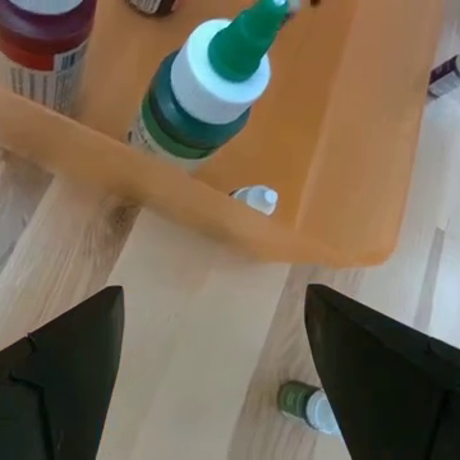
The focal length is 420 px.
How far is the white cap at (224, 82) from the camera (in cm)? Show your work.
True size ≈ 2.6 cm
Edge pixels: (185, 43), (249, 107)
Size in the image = √((249 − 185)² + (107 − 43)²) = 91 px
Depth = focal length × true size / size in the image = 420 × 2.6 / 91 = 12.0 cm
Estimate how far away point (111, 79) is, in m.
0.21
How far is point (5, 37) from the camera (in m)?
0.12
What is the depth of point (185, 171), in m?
0.16
